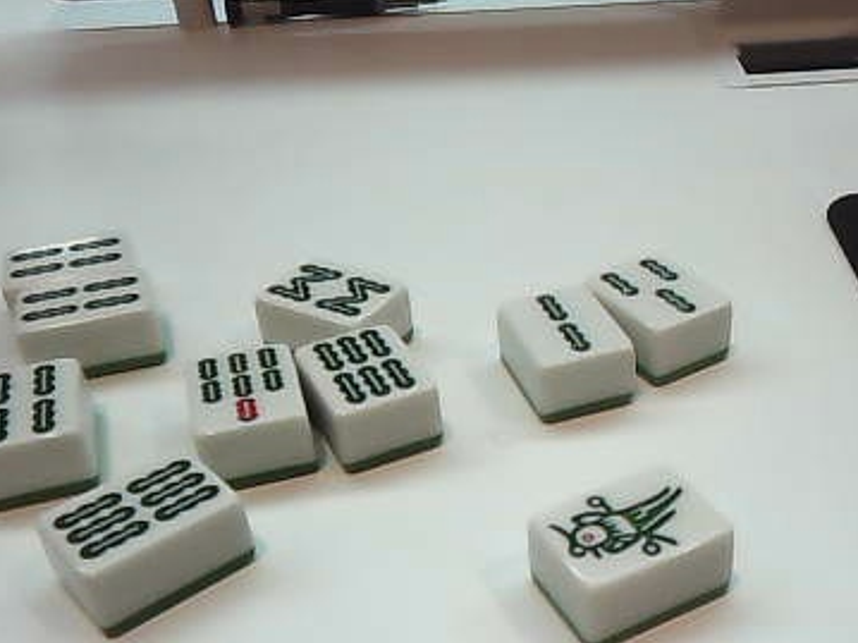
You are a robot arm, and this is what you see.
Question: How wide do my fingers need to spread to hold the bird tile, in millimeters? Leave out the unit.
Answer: 48

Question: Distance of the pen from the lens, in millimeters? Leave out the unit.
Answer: 689

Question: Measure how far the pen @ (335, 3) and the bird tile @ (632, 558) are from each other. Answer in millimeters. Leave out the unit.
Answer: 552

